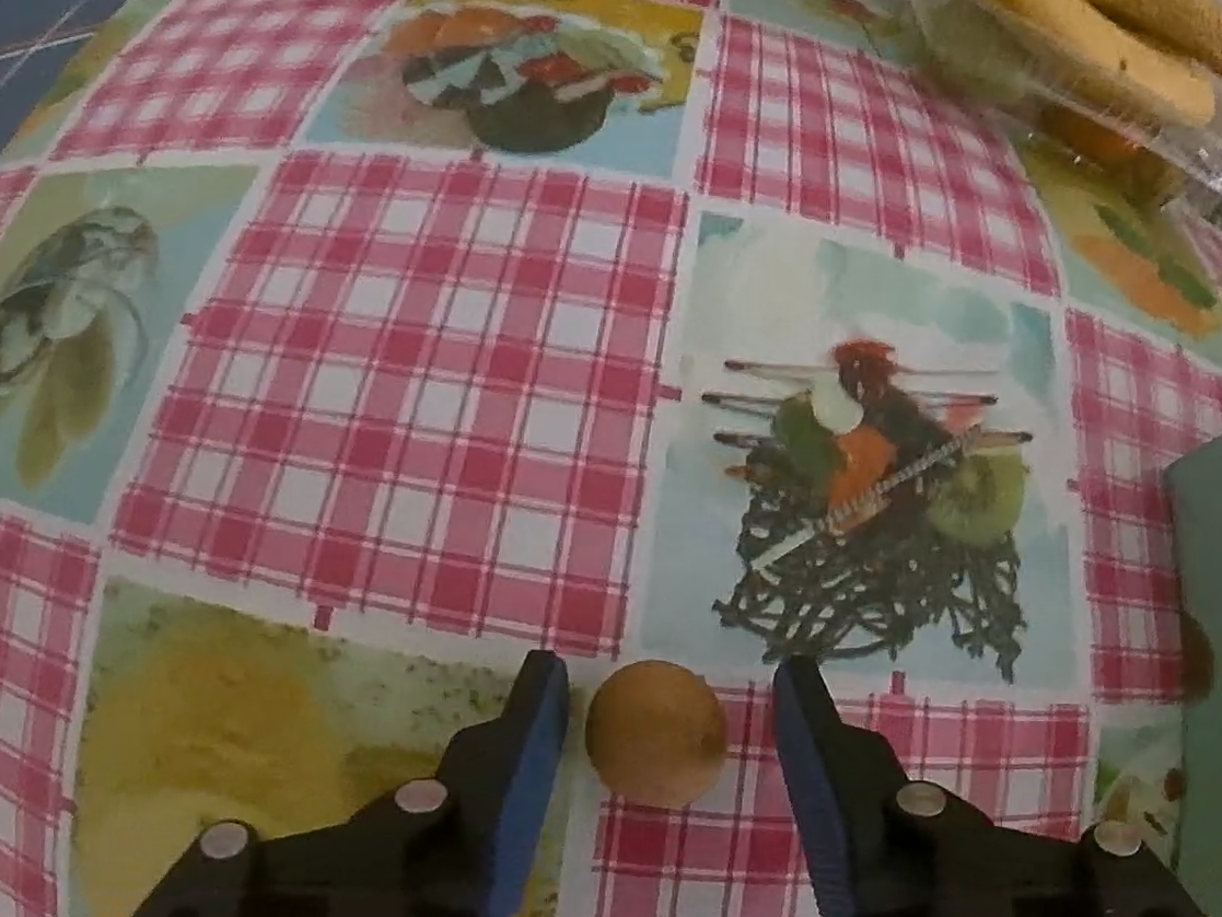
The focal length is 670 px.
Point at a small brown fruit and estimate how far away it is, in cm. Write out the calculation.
Pixel: (655, 747)
Edges: (584, 735), (728, 735)
Apparent size = 728 - 584 = 144 px
Physical size: about 2.5 cm
Distance from the camera = focal length * physical size / apparent size = 670 * 2.5 / 144 = 11.6 cm
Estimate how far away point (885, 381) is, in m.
0.164
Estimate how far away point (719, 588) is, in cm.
14.0
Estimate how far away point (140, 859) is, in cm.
9.5
